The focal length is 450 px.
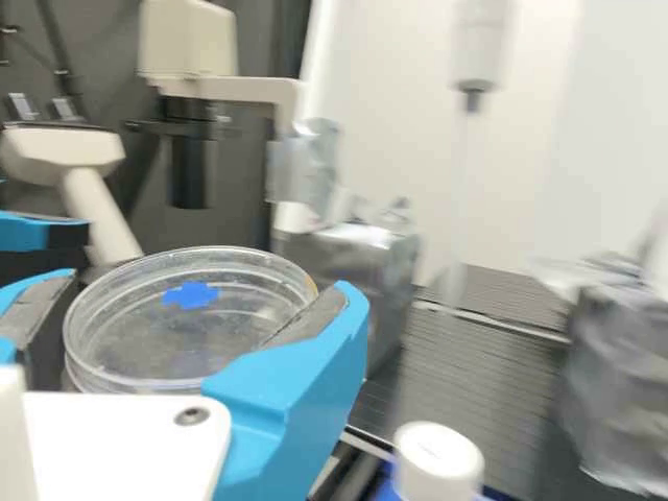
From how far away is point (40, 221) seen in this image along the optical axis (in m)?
0.437

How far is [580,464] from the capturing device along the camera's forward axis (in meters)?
0.298

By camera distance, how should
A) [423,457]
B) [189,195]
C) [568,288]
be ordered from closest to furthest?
[423,457], [568,288], [189,195]

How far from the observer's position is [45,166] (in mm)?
566

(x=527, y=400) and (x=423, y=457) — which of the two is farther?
(x=527, y=400)

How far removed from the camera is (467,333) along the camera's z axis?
486 mm

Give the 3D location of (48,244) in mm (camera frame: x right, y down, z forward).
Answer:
(-279, -5, 443)

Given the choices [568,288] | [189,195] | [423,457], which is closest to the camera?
[423,457]

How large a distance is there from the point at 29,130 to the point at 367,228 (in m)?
0.452

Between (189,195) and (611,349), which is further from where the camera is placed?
(189,195)

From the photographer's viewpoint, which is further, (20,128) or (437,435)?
(20,128)

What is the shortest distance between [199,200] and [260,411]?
443 mm

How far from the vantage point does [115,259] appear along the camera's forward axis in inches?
22.04

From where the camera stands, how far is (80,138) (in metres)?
0.595

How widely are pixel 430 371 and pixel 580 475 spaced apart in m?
0.137

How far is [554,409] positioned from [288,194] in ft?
0.874

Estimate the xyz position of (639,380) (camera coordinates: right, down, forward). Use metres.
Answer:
(0.175, 0.076, 0.268)

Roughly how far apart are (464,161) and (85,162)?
0.495 meters

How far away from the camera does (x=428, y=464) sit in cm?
22.5

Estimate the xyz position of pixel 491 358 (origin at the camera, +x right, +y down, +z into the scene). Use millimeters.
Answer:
(145, 103, 434)

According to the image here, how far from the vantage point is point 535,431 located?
0.329m

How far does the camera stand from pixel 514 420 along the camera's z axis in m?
0.340

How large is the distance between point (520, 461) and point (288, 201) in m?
0.240
